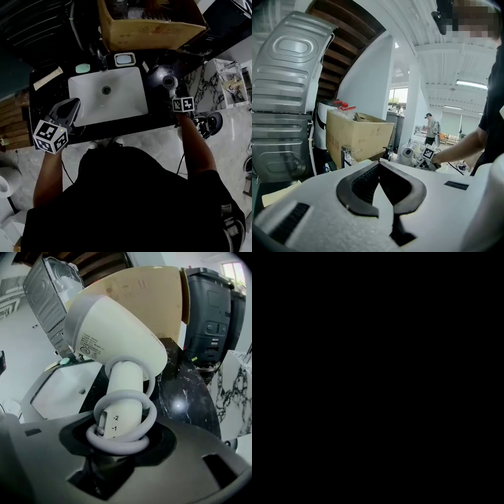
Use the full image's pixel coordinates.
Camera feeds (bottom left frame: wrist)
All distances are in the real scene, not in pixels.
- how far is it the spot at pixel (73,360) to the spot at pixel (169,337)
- 555 millimetres
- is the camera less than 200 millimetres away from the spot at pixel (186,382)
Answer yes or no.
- yes
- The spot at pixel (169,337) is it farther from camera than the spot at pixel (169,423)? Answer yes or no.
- yes
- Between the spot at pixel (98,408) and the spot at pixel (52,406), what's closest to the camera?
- the spot at pixel (98,408)
